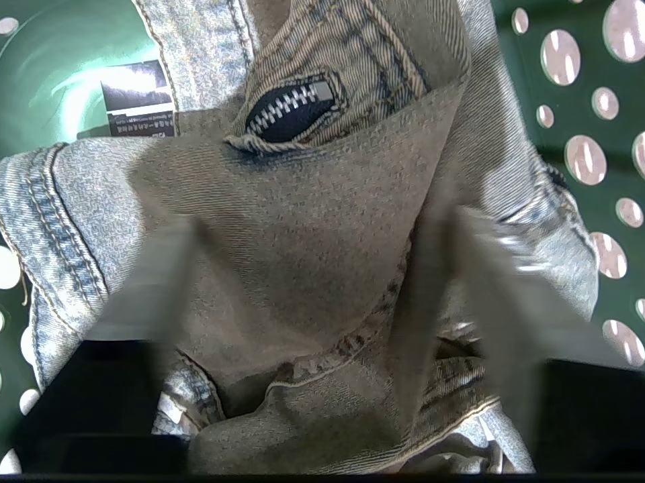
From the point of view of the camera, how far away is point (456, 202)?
14.9 cm

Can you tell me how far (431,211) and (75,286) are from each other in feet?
0.41

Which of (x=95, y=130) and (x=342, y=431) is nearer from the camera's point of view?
(x=342, y=431)

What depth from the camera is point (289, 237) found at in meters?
0.14

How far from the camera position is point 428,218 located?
0.15m

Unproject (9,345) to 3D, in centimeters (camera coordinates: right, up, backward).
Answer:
(-13.1, -4.4, -17.0)

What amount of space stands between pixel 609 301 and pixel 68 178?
8.15 inches

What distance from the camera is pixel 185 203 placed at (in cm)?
14.1

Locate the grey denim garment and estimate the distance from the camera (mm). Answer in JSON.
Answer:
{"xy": [299, 167], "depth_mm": 142}

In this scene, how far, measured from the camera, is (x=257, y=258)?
0.472 ft

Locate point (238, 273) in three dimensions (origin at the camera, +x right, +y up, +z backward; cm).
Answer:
(-2.9, -1.1, -14.4)

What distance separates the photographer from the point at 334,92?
151mm

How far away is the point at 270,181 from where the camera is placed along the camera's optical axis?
0.14 m

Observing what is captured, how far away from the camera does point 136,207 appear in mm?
138

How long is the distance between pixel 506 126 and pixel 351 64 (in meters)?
0.06

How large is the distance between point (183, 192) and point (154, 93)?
90 mm

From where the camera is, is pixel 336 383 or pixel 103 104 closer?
pixel 336 383
